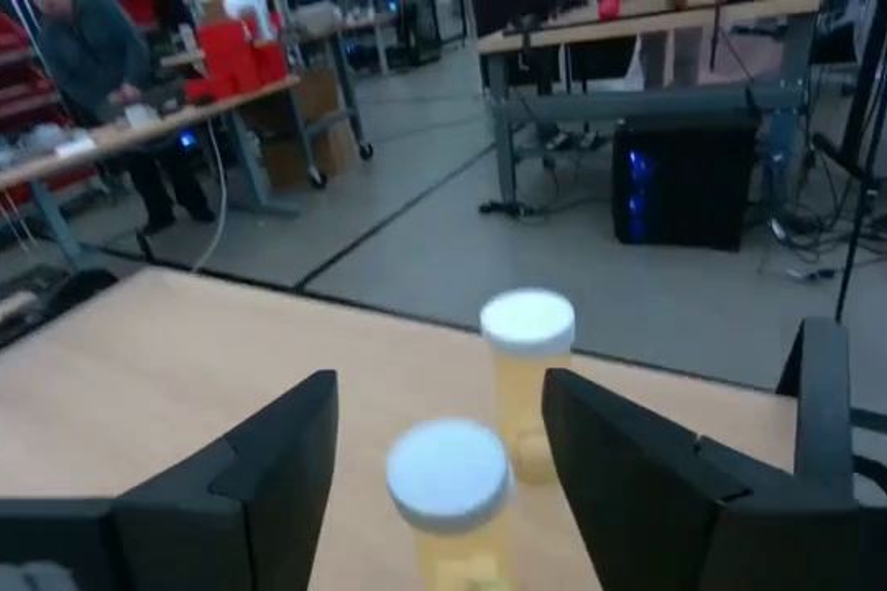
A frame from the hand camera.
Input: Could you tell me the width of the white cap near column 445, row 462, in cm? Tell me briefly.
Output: The white cap near column 445, row 462: about 2.6cm.
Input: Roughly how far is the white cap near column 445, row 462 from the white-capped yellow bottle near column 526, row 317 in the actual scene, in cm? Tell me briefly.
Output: They're about 5.4cm apart.
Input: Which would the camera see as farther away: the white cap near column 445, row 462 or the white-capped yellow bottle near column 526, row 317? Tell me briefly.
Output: The white-capped yellow bottle is farther.
